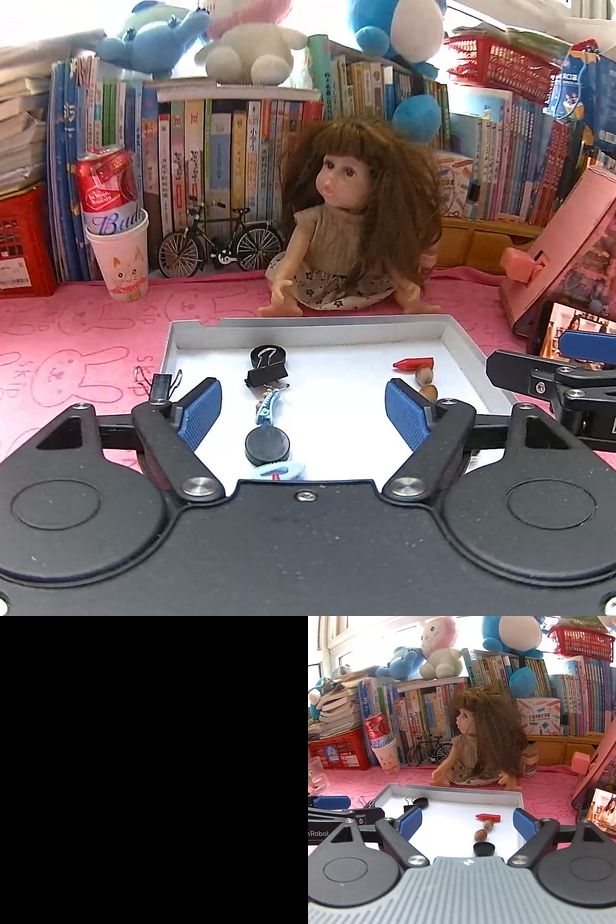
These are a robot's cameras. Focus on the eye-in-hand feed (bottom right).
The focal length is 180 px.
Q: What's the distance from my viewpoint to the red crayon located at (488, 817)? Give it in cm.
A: 31.1 cm
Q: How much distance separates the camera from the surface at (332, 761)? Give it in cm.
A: 58.8 cm
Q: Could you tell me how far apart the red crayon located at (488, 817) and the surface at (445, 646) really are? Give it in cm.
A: 49.1 cm
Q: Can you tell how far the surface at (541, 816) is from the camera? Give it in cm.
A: 30.7 cm
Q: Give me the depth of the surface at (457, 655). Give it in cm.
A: 43.4 cm
